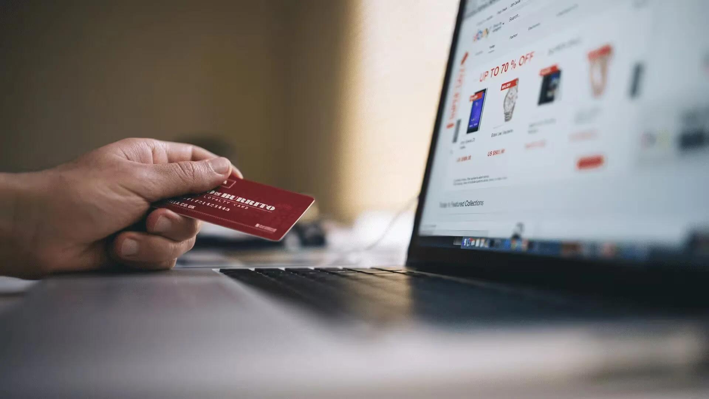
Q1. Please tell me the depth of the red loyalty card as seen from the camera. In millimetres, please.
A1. 358 mm.

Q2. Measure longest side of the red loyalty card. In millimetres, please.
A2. It's about 83 mm long.

